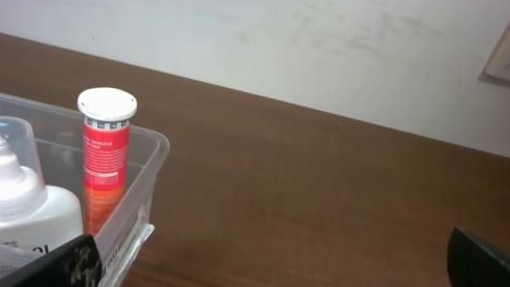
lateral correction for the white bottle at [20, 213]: left
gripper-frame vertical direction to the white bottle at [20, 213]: down
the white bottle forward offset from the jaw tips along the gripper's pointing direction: 0.06 meters
